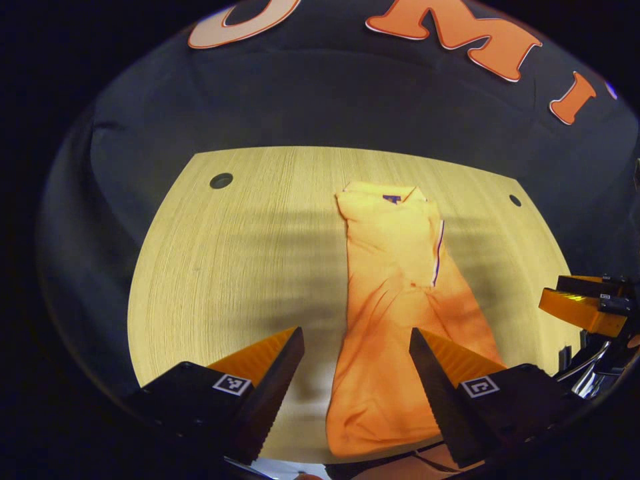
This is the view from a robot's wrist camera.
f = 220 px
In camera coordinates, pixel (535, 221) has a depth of 17.1 inches.
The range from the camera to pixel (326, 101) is 14.9 inches.
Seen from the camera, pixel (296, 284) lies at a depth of 12.8 inches.
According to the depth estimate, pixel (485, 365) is 2.6 inches from the camera.
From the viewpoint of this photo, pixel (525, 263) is 13.4 inches away.
